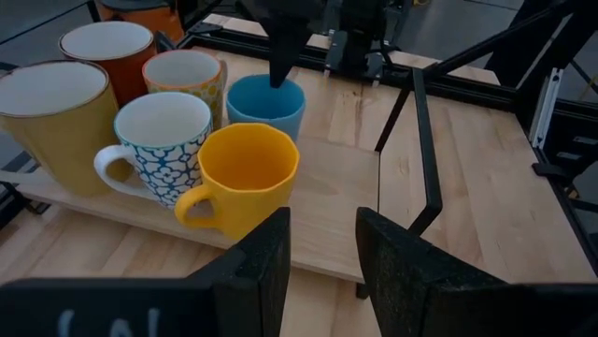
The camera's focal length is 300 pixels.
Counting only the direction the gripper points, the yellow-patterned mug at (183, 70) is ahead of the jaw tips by 0.259 m.
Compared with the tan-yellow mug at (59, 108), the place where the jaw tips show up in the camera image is lower.
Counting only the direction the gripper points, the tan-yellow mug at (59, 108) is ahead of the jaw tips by 0.163 m.
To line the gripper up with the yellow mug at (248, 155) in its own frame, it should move 0.064 m left and 0.033 m down.
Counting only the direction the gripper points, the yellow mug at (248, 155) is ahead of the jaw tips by 0.195 m.
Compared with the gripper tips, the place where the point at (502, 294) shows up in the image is lower.
